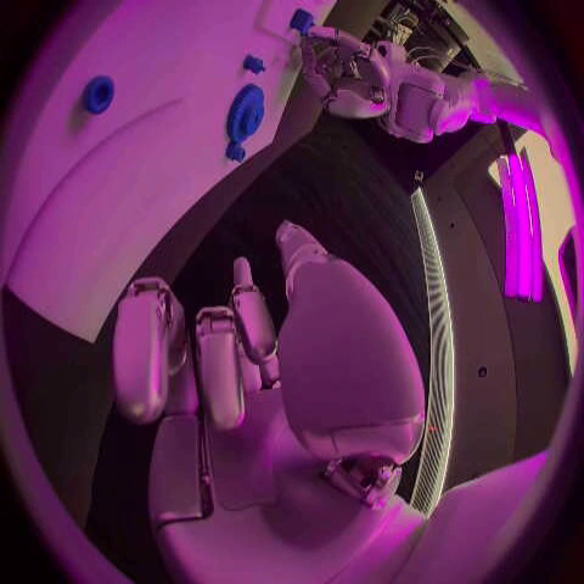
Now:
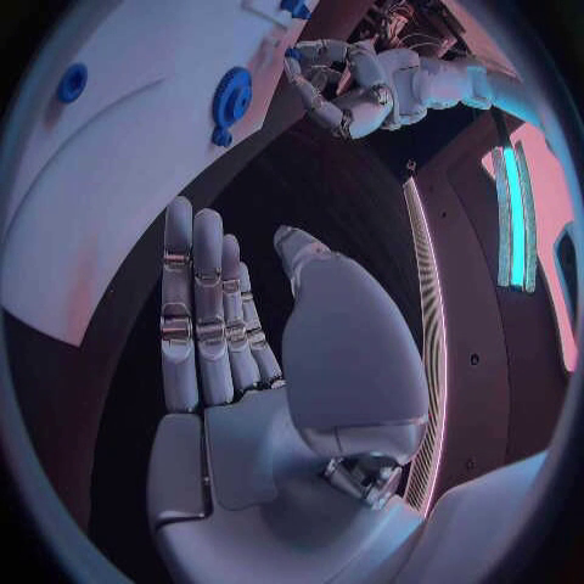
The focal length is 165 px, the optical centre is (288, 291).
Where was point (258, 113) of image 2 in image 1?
[270, 127]
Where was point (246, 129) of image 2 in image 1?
[258, 143]
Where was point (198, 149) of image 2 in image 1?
[213, 162]
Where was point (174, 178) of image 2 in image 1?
[190, 189]
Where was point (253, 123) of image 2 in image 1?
[265, 137]
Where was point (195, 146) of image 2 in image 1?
[210, 160]
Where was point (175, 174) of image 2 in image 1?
[191, 186]
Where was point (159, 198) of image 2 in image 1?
[176, 209]
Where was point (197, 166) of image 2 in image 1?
[212, 178]
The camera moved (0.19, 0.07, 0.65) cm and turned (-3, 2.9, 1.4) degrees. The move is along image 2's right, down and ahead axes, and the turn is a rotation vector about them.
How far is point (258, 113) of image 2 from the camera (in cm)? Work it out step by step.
Match in image 1: (270, 127)
Lens distortion: too large to triangulate
Estimated depth ≈ 21.6 cm
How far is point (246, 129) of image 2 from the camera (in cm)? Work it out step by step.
Match in image 1: (258, 143)
Lens distortion: too large to triangulate
Estimated depth ≈ 22.0 cm
